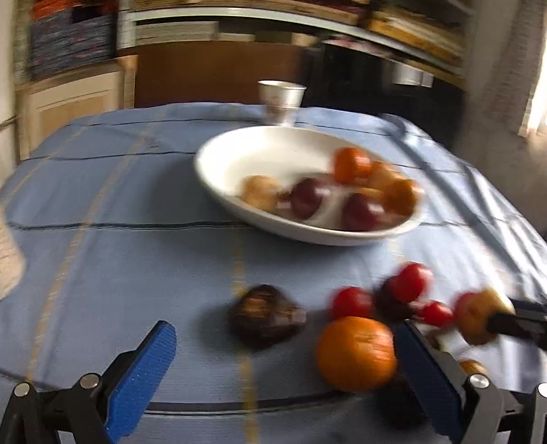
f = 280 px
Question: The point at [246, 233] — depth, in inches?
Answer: About 10.0 in

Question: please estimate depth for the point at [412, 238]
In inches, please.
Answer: About 11.1 in

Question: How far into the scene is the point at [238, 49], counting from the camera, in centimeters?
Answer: About 110.6 cm

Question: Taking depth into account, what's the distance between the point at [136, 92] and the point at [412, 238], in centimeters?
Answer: About 130.7 cm

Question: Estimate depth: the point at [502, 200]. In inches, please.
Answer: About 15.6 in

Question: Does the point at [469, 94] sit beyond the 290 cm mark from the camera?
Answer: No

